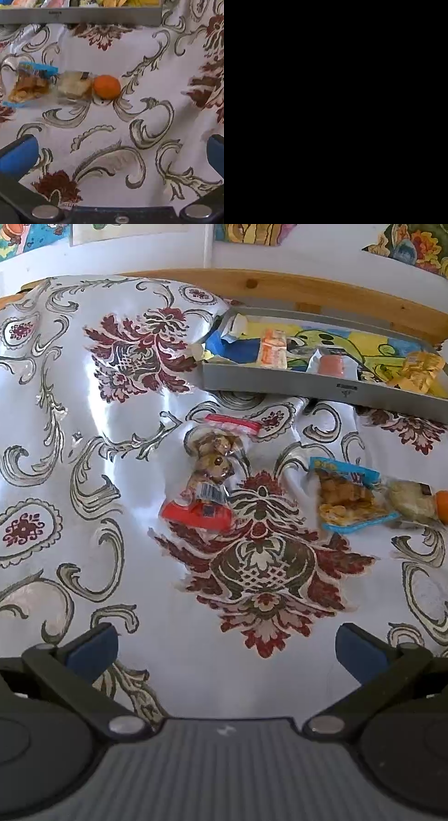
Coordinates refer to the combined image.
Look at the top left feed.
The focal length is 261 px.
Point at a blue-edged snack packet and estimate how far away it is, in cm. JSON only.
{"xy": [31, 83], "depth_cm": 36.3}
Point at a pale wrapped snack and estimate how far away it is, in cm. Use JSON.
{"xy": [74, 88], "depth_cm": 34.5}
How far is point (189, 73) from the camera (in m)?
0.354
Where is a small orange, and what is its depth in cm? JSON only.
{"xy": [106, 87], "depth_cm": 35.0}
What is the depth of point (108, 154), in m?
0.244
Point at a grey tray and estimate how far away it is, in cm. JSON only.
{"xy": [71, 16], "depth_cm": 44.0}
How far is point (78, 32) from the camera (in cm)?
43.9
